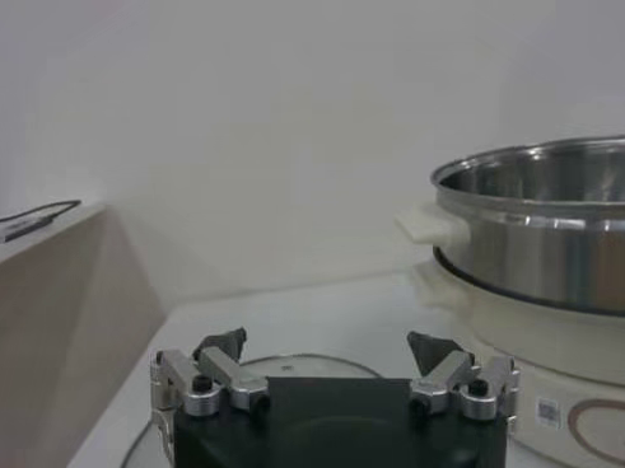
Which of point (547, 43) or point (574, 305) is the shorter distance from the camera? Point (574, 305).
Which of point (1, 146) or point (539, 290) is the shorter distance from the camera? Point (539, 290).
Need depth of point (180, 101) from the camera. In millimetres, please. Roughly 661 millimetres.
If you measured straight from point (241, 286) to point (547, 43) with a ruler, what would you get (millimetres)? Roughly 625 millimetres.
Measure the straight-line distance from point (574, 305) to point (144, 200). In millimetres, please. Roughly 639 millimetres.
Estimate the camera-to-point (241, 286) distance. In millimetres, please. Roughly 751 millimetres.
